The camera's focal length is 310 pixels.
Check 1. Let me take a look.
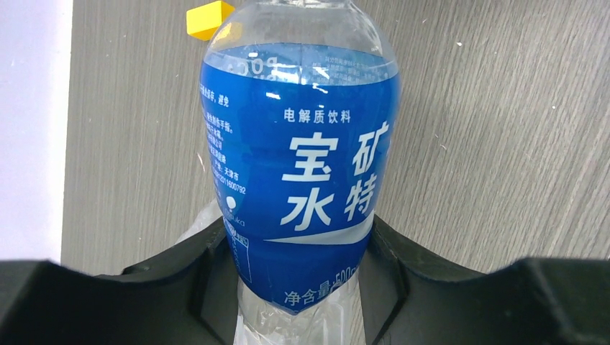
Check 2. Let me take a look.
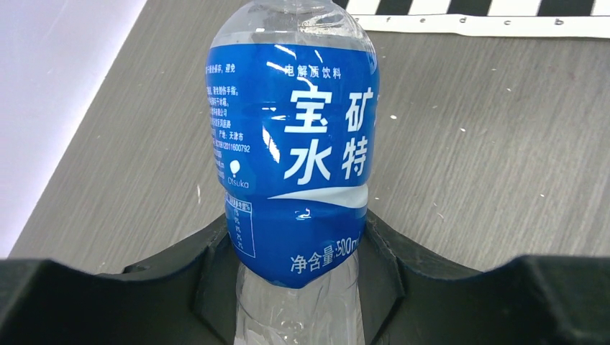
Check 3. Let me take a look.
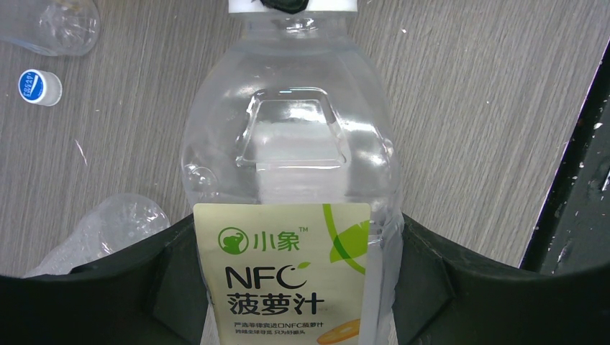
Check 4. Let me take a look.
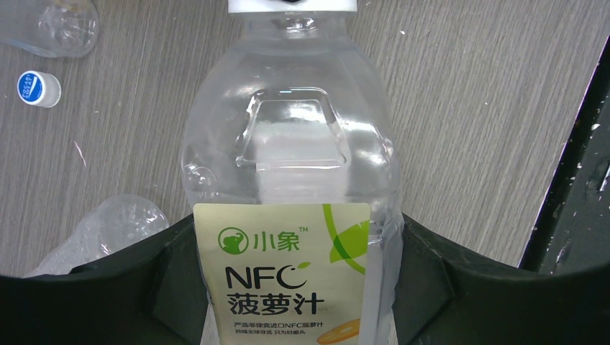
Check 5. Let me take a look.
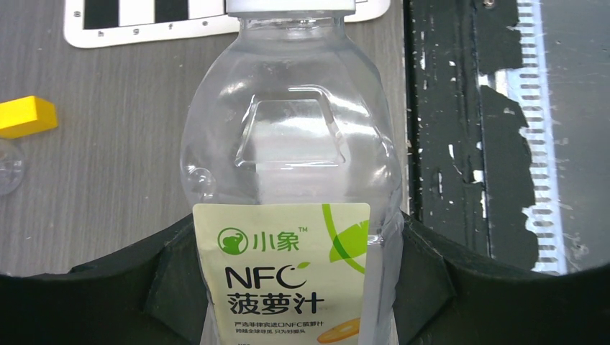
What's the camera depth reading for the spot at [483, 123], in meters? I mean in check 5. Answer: Roughly 0.296 m.
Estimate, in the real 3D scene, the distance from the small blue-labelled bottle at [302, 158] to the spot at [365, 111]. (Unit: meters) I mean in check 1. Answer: About 0.020 m apart.
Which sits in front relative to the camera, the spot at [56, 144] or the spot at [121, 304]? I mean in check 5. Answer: Should be the spot at [121, 304].
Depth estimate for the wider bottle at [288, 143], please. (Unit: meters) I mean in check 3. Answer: Close to 0.086 m.
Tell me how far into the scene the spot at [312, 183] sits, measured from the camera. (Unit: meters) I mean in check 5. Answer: Estimated at 0.084 m.
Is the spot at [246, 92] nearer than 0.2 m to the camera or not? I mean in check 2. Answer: yep
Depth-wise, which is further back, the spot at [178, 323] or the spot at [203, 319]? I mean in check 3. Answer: The spot at [203, 319] is further.
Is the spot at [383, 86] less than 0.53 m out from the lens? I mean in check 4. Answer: yep
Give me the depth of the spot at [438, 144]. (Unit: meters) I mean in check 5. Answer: I'd estimate 0.298 m.
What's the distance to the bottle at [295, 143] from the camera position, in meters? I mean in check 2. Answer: Roughly 0.082 m from the viewpoint.
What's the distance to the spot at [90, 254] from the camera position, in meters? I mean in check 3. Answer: Depth: 0.200 m.
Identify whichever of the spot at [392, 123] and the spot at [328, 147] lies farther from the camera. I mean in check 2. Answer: My answer is the spot at [392, 123].
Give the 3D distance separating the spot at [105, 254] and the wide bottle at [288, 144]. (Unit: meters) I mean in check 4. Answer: Looks like 0.177 m.
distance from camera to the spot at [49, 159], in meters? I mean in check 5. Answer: The camera is 0.307 m from the spot at [49, 159].
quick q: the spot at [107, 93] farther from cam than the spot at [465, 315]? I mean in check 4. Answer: yep
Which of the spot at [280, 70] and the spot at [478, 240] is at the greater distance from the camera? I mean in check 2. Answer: The spot at [478, 240] is more distant.
